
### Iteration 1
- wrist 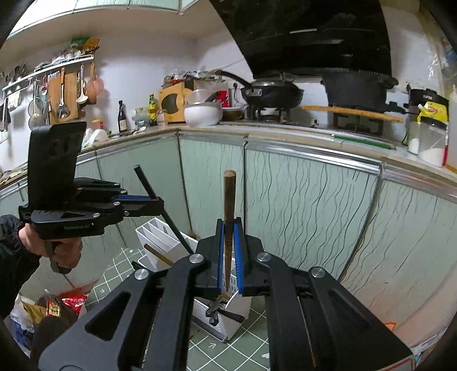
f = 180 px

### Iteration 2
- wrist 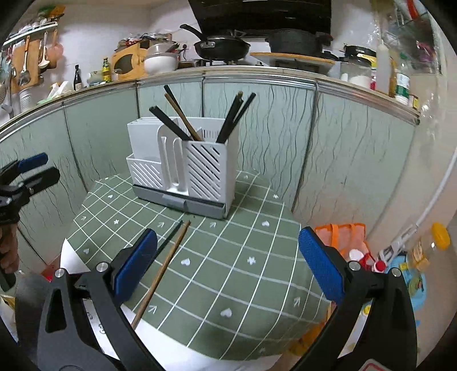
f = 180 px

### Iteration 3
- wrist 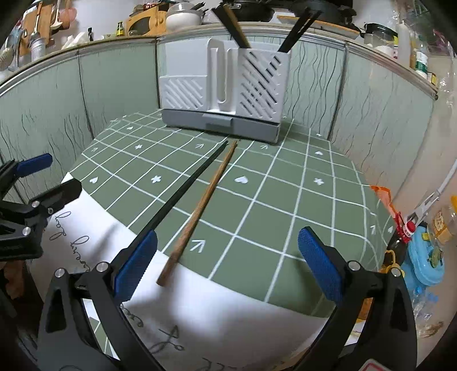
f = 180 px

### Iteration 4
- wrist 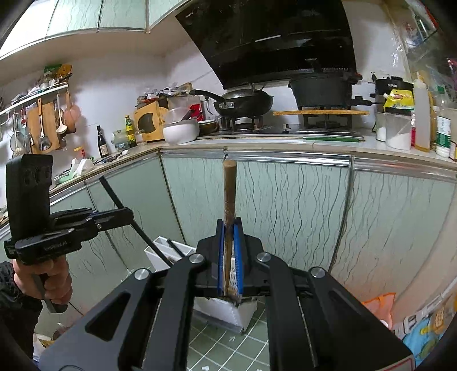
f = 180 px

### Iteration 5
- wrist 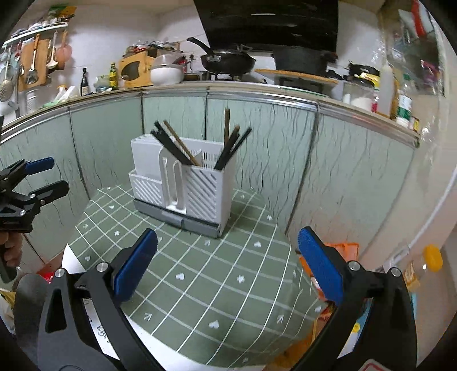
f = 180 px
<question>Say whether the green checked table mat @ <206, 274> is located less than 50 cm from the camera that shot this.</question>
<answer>yes</answer>
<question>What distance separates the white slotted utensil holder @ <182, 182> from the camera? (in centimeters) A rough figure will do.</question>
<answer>33</answer>
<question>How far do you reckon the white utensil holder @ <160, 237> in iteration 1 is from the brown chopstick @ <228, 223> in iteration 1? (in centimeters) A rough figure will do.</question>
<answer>23</answer>
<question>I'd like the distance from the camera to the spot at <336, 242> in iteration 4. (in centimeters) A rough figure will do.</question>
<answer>50</answer>
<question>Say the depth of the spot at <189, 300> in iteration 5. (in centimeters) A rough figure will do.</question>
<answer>24</answer>
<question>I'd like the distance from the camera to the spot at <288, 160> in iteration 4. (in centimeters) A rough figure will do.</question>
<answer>52</answer>
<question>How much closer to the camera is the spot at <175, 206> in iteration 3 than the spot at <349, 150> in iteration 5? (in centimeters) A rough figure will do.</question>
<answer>31</answer>
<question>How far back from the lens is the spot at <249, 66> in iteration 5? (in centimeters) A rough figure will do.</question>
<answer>83</answer>
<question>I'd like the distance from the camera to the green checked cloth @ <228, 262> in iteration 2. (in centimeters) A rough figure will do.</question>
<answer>27</answer>
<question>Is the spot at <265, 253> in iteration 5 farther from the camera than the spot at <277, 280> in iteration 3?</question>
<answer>yes</answer>
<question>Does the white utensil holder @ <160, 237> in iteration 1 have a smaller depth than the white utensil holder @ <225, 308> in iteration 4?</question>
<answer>no</answer>
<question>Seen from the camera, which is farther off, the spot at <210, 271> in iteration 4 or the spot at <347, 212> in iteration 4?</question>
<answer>spot at <347, 212> in iteration 4</answer>
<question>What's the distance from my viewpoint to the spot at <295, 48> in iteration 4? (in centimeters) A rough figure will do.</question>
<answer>67</answer>
